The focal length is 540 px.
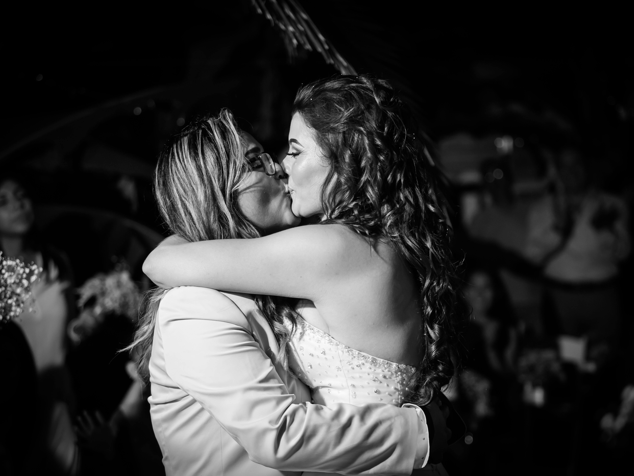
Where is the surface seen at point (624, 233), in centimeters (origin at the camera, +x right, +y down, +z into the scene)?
(235, -4, 414)

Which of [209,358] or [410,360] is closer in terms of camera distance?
[209,358]

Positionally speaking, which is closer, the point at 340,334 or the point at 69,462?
the point at 340,334

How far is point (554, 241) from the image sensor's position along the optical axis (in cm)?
415

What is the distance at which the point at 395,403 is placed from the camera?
5.13 feet

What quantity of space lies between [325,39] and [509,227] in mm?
2542

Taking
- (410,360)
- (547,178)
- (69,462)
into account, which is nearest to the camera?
(410,360)

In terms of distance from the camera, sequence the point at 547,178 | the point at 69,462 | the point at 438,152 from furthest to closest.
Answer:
the point at 547,178, the point at 438,152, the point at 69,462

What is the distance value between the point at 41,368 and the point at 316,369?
1472 mm

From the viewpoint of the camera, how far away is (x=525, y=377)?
3.99 meters

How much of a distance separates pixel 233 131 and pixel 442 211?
0.72 meters

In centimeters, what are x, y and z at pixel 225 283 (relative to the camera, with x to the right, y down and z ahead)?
(-23, 12, 138)

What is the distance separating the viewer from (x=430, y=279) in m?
1.62

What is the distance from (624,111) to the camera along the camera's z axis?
13.1 feet

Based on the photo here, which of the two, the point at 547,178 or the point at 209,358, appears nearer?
the point at 209,358

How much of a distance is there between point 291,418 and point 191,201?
72 centimetres

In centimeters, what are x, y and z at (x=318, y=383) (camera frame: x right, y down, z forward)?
(0, 42, 158)

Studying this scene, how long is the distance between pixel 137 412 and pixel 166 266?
1.44 m

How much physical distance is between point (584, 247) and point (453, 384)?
258 centimetres

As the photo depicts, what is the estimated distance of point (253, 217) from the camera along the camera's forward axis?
168cm

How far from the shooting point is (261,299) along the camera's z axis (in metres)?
1.55

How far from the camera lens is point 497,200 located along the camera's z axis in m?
4.20

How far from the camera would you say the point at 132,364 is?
2.60 metres
